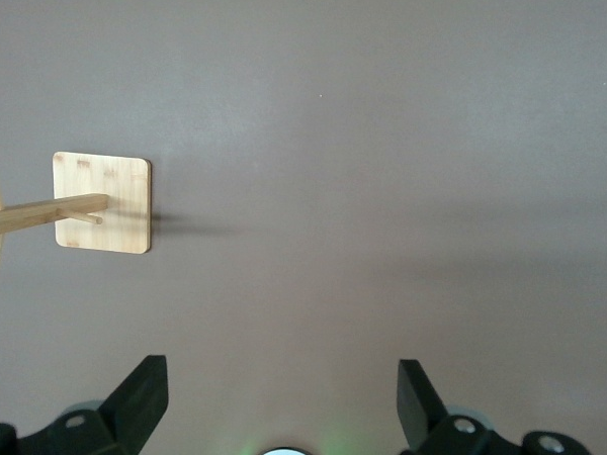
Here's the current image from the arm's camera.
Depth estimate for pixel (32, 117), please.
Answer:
649 mm from the camera.
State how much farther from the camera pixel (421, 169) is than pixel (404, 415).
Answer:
Pixel (421, 169) sits 488 mm further back.
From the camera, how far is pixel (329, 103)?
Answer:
Its depth is about 619 mm.
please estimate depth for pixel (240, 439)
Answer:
725 mm.
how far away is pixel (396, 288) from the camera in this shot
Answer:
About 661 mm.
